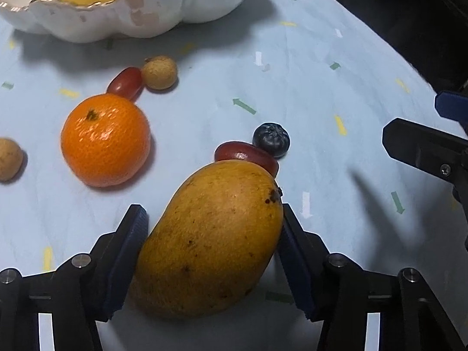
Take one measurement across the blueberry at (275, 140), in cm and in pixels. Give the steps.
True size: about 2.1 cm
Endpoints: (256, 129), (289, 148)
Size in pixels = sqrt((289 - 256)^2 + (148 - 129)^2) = 38 px
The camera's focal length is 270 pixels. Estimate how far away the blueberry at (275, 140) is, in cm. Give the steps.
Depth = focal length * true size / size in pixels = 270 * 2.1 / 38 = 14.9 cm
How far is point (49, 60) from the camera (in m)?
0.180
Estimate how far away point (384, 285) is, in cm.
6.2
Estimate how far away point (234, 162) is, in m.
0.109
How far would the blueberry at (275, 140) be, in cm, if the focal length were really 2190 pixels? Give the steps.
Depth = focal length * true size / size in pixels = 2190 * 2.1 / 38 = 121.0 cm
